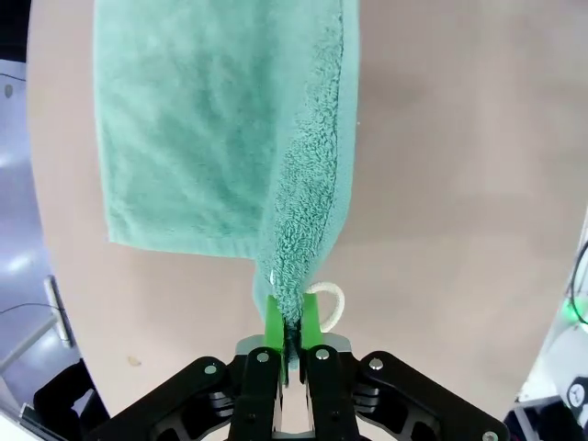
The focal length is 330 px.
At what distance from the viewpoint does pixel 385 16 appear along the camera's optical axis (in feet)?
0.70

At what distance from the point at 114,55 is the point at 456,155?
31.1cm

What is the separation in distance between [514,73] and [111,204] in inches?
15.23

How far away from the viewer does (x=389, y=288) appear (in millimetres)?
289

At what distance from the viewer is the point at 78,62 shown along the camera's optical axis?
254 millimetres

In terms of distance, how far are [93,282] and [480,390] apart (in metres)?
0.47

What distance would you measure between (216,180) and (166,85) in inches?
3.68

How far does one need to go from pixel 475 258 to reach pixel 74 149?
40.3cm

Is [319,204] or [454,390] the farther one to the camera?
[454,390]

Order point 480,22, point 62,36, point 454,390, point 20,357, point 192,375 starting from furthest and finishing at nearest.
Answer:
point 20,357 → point 454,390 → point 62,36 → point 480,22 → point 192,375

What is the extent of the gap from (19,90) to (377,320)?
74.98 inches

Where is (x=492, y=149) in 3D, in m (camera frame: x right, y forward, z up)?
(0.165, 0.235, 0.064)

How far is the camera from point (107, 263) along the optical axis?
32.4cm

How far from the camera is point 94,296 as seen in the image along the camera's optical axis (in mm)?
344

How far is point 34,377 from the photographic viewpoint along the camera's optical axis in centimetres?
195.9

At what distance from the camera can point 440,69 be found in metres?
0.22

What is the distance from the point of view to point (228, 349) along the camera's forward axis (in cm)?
33.8

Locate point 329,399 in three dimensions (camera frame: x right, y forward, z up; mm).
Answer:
(10, 85, -48)

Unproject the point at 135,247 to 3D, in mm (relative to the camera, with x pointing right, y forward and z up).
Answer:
(-158, 311, -21)

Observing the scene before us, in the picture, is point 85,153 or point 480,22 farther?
point 85,153

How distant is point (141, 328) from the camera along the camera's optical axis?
348mm

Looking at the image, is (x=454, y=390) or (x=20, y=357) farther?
(x=20, y=357)

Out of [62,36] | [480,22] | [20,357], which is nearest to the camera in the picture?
[480,22]
